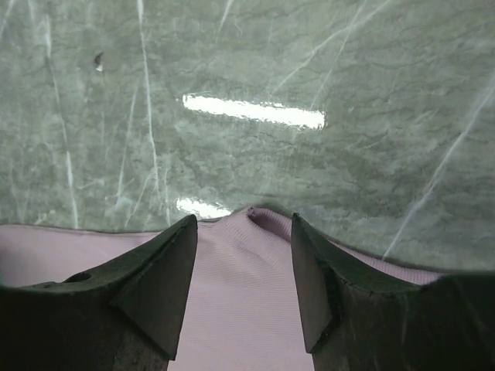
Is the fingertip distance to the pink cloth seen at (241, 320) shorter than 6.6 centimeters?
nope

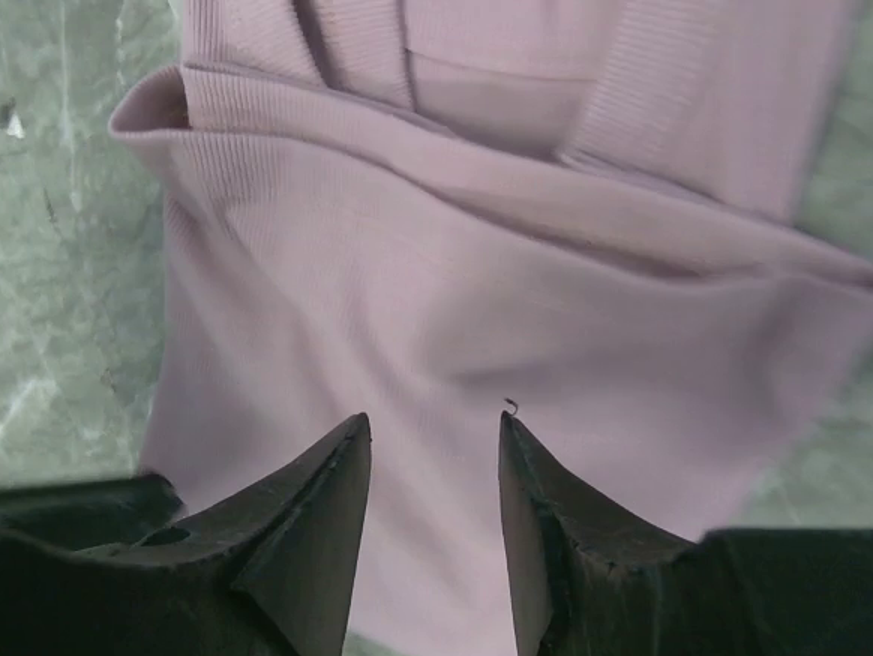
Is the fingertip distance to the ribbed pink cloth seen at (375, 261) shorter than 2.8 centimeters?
nope

